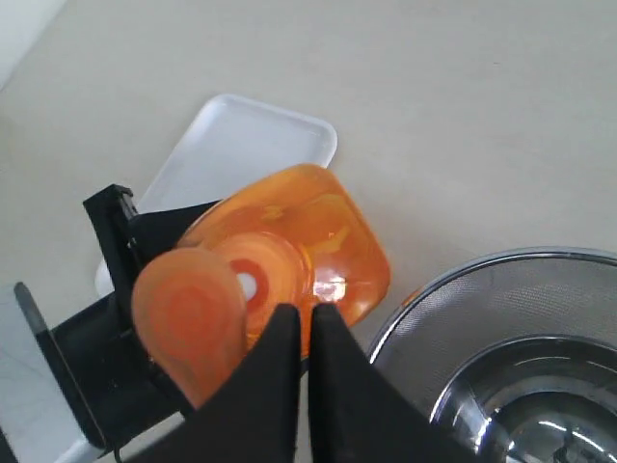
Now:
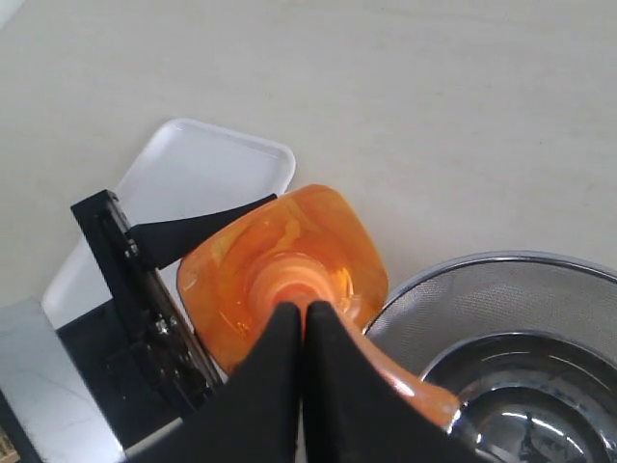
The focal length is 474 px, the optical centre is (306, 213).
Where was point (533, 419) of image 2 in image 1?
[573, 430]
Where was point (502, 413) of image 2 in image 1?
[540, 421]
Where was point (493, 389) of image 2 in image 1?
[528, 396]
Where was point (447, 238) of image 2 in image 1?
[494, 225]
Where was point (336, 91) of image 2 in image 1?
[382, 62]
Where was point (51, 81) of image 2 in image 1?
[108, 59]
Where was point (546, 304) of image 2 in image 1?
[595, 307]
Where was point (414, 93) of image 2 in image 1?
[465, 63]
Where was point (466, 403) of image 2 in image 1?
[498, 408]
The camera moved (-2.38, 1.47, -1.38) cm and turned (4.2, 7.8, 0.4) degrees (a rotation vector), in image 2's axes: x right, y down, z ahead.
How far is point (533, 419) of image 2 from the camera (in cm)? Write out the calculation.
Same point in image 1: (573, 430)
Lens distortion: small
Corrected for the turn = (573, 430) rotated by (-4.2, -7.8, -0.4) degrees = (503, 456)
Shift in y = 456 - 419 = 37 px
Pixels from centre = 456 - 213 = 243 px
Depth = (focal length · move down - pixels from centre · move ahead) / shift = (474 · 1.47 - 243 · (-1.38)) / 37 = (696.78 - (-335.34)) / 37 = 1032.12 / 37 = 27.9 cm
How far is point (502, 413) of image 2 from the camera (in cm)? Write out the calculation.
Same point in image 1: (540, 421)
Lens distortion: small
Corrected for the turn = (540, 421) rotated by (-4.2, -7.8, -0.4) degrees = (472, 449)
Shift in y = 449 - 413 = 36 px
Pixels from centre = 449 - 213 = 236 px
Depth = (focal length · move down - pixels from centre · move ahead) / shift = (474 · 1.47 - 236 · (-1.38)) / 36 = (696.78 - (-325.68)) / 36 = 1022.46 / 36 = 28.4 cm
